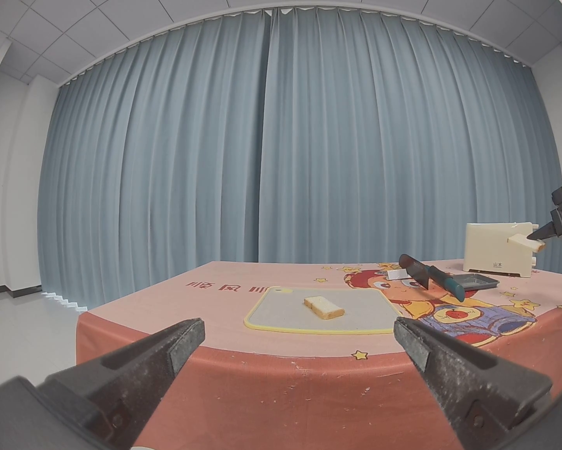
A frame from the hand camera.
### Need depth of point (463, 240) from the camera.
Options: 4.89 metres | 2.38 metres | 10.02 metres | 1.16 metres
1.16 metres

### Camera-to-point (442, 100) range?
Options: 9.92 metres | 4.86 metres | 1.17 metres | 2.38 metres
1.17 metres

### How far away from the viewer does point (388, 59) sit?
Options: 0.34 metres | 0.80 metres | 1.23 metres | 0.52 metres
1.23 metres

### please estimate depth for point (235, 192)
Options: 4.81 metres | 2.52 metres | 1.32 metres | 0.69 metres
1.32 metres

### What's the camera's distance to point (124, 215)?
Options: 1.45 metres | 0.96 metres
1.45 metres

### Checking: how far is point (308, 185) from my camera right now?
Options: 3.95 metres | 2.28 metres | 1.31 metres | 6.85 metres
1.31 metres

